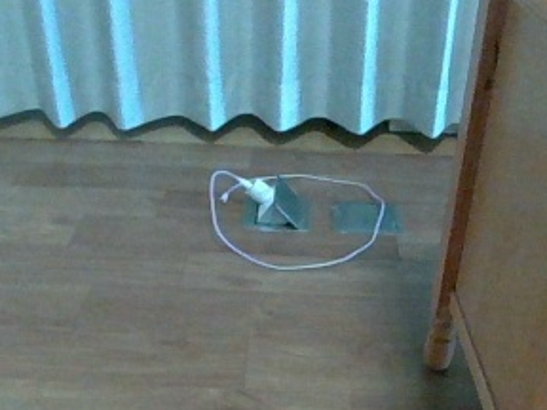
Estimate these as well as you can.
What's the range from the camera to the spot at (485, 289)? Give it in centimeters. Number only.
75.8
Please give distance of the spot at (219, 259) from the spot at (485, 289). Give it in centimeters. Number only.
54.2
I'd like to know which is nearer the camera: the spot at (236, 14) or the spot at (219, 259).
spot at (219, 259)
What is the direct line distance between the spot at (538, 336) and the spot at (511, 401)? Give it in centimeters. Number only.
9.7
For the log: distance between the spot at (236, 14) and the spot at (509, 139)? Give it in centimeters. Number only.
96.0
